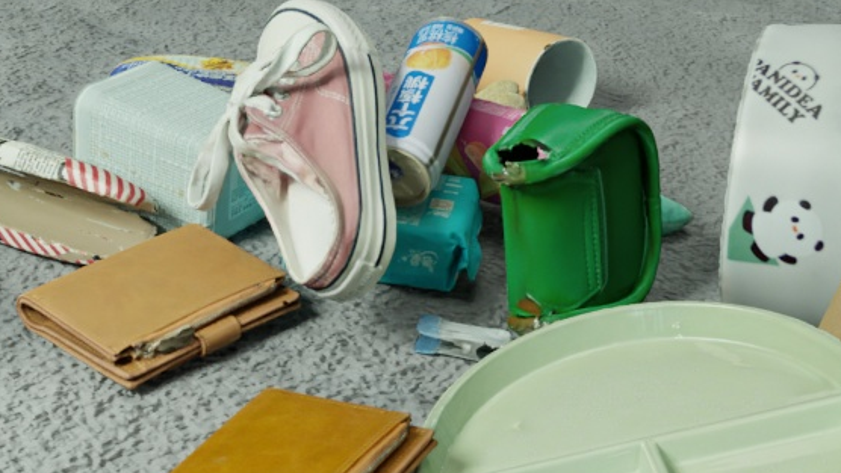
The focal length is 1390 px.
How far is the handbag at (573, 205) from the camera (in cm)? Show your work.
Edge pixels: (554, 103), (554, 322)
Physical size ~ 13.2 cm
Apparent size = 322 - 103 = 219 px
Depth = focal length * physical size / apparent size = 1390 * 13.2 / 219 = 83.8 cm
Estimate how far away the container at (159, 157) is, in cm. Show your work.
Edge pixels: (77, 95), (261, 220)
Physical size ~ 14.9 cm
Apparent size = sqrt((261 - 77)**2 + (220 - 95)**2) = 222 px
Depth = focal length * physical size / apparent size = 1390 * 14.9 / 222 = 93.3 cm
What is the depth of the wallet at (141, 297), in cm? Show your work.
Edge pixels: (17, 311), (300, 297)
Physical size ~ 16.5 cm
Apparent size = sqrt((300 - 17)**2 + (311 - 297)**2) = 283 px
Depth = focal length * physical size / apparent size = 1390 * 16.5 / 283 = 81.0 cm
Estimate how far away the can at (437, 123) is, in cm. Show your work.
Edge pixels: (463, 21), (396, 204)
Physical size ~ 12.6 cm
Apparent size = sqrt((463 - 396)**2 + (204 - 21)**2) = 195 px
Depth = focal length * physical size / apparent size = 1390 * 12.6 / 195 = 89.8 cm
